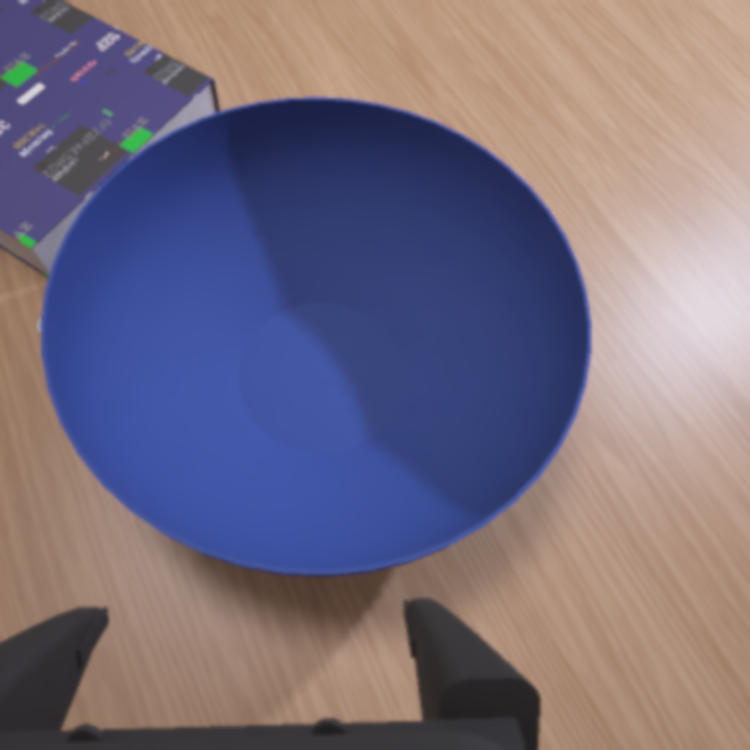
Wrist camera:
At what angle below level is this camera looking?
65 deg

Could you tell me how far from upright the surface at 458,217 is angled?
34 deg

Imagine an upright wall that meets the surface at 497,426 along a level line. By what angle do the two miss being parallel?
45 deg

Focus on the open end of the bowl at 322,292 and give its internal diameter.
22.6 centimetres

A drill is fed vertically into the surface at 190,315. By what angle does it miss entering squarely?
35 deg

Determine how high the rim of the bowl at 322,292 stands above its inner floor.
8.2 centimetres

